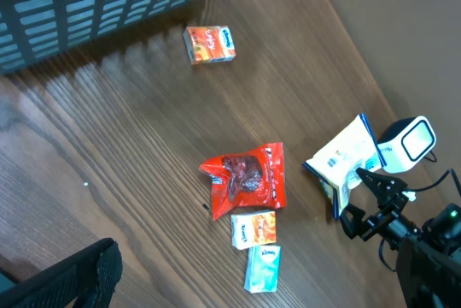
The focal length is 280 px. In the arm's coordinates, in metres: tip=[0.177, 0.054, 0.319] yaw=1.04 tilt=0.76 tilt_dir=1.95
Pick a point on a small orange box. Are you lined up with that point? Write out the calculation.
Small orange box: at (208, 39)
Where the gripper would land if lowered straight down: (136, 202)
Offset right in the picture: about 0.087 m
Offset up in the picture: about 0.253 m
Picture right, in the arm's axes = (cos(yaw), sin(yaw)) = (cos(1.04), sin(1.04)) = (0.506, 0.862)
Picture up, in the arm's axes = (-sin(yaw), cos(yaw)) = (-0.862, 0.506)
Move = offset right * picture right + offset up * picture up = 0.087 * (0.506, 0.862) + 0.253 * (-0.862, 0.506) = (-0.174, 0.203) m
New position = tip + move = (0.177, 0.054) + (-0.174, 0.203) = (0.003, 0.257) m
Distance to move = sqrt((-0.174)^2 + 0.203^2) = 0.267 m
Lined up (within 0.02 m)? 0.267 >= 0.02, so no
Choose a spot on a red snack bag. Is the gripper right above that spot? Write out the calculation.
Red snack bag: at (246, 174)
Where the gripper would land if lowered straight down: (136, 202)
Offset right in the picture: about 0.149 m
Offset up in the picture: about 0.043 m
Picture right, in the arm's axes = (cos(yaw), sin(yaw)) = (cos(1.04), sin(1.04)) = (0.506, 0.862)
Picture up, in the arm's axes = (-sin(yaw), cos(yaw)) = (-0.862, 0.506)
Move = offset right * picture right + offset up * picture up = 0.149 * (0.506, 0.862) + 0.043 * (-0.862, 0.506) = (0.038, 0.150) m
New position = tip + move = (0.177, 0.054) + (0.038, 0.150) = (0.215, 0.204) m
Distance to move = sqrt(0.038^2 + 0.150^2) = 0.155 m
Lined up (within 0.02 m)? 0.155 >= 0.02, so no
